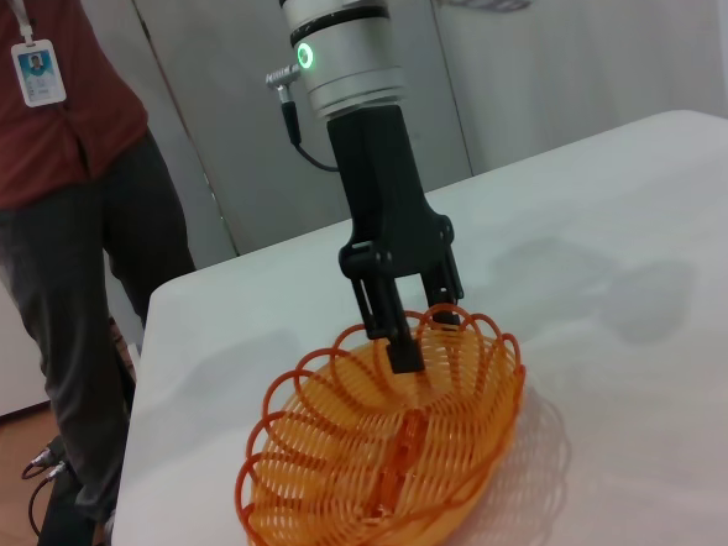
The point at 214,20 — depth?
69.6 in
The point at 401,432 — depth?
15.9 in
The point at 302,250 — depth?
28.7 in
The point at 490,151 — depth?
67.8 in
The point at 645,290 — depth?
19.9 in
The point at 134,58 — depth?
70.9 in
